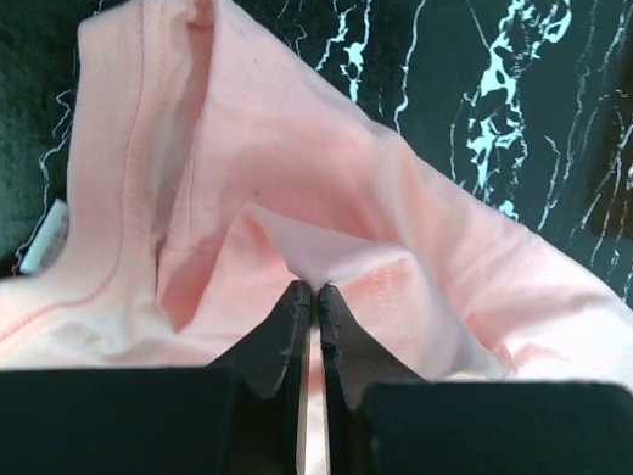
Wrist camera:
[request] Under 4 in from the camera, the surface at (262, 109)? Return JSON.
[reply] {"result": false}
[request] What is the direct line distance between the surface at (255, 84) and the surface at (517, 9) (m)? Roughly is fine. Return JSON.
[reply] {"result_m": 0.16}
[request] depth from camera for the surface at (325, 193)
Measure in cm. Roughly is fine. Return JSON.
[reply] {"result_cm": 20}
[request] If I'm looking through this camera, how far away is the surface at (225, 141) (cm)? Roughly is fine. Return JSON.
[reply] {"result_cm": 17}
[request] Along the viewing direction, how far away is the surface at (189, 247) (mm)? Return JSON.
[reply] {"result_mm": 178}
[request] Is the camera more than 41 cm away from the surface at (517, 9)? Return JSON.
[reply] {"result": false}
